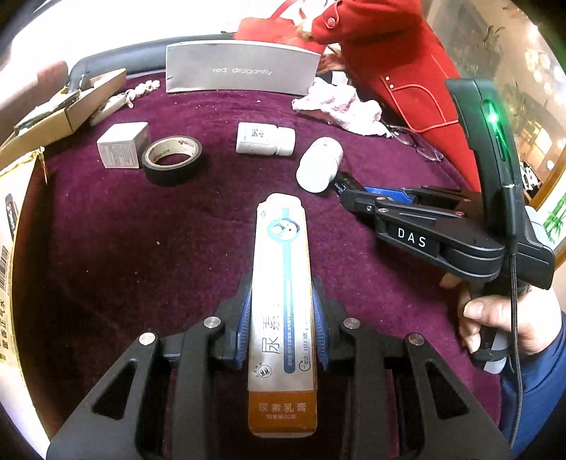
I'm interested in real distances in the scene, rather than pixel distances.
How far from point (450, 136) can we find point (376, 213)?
0.414 meters

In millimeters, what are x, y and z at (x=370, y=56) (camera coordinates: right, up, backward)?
(237, 461, -398)

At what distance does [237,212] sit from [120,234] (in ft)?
0.304

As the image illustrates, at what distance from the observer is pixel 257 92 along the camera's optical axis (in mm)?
356

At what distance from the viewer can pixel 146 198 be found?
6.05 inches

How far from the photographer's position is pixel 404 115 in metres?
0.410

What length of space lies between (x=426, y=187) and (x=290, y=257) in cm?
14.8

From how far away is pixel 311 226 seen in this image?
170 mm

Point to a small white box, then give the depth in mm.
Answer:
(122,144), 149 mm

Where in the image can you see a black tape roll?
[172, 159]

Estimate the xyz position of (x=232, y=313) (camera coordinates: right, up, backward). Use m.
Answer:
(-0.020, -0.035, -0.087)

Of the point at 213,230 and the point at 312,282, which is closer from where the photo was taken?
the point at 312,282

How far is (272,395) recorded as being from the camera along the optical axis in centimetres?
7.3

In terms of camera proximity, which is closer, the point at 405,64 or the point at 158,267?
the point at 158,267

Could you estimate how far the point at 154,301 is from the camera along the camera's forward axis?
0.108 meters

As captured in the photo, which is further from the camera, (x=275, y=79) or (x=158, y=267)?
(x=275, y=79)

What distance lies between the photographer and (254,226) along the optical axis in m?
0.158

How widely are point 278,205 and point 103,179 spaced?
175 millimetres

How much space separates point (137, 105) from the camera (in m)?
0.265
